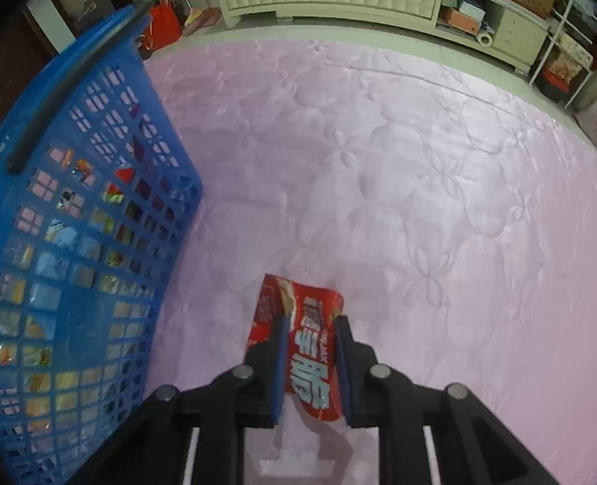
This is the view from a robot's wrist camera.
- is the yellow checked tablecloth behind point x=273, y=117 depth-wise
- I'd need a view that shows the yellow checked tablecloth, and this one doesn't.
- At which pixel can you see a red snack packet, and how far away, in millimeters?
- x=304, y=344, 111 millimetres
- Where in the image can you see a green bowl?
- I can't tell, because I don't see any green bowl.
